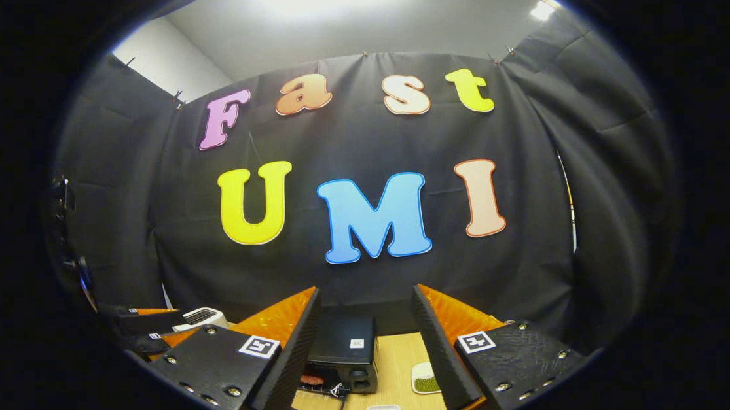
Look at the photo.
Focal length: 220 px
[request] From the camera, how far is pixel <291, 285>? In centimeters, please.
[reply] 61.5cm.
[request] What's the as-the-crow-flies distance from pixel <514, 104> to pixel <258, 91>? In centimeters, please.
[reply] 108.5cm.
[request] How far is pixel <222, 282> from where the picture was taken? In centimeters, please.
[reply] 60.2cm.
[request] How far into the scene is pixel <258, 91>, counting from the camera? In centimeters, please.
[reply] 68.5cm.
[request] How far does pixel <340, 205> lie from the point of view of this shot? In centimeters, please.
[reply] 63.4cm.
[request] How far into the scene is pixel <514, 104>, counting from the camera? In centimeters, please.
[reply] 60.1cm.
